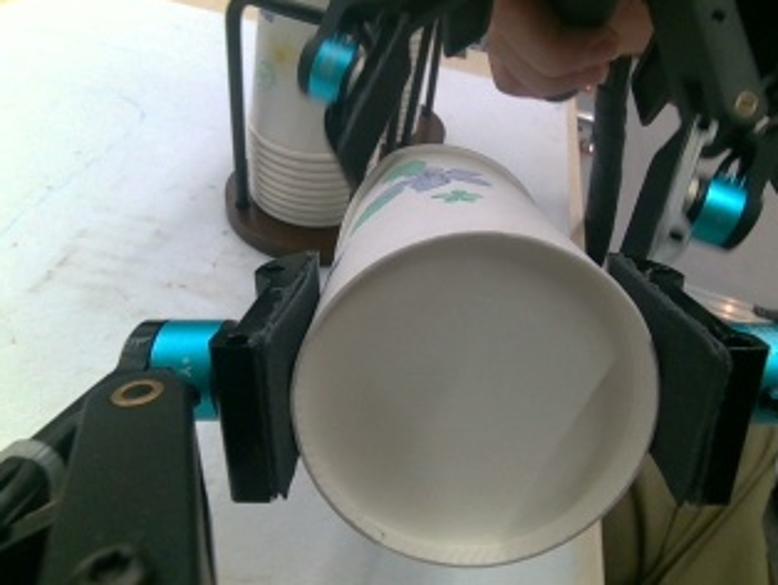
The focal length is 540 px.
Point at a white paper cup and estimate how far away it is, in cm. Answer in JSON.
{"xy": [476, 375], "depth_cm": 8.1}
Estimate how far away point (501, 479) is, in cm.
8.5
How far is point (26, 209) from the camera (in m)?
0.291
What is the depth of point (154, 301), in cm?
26.0
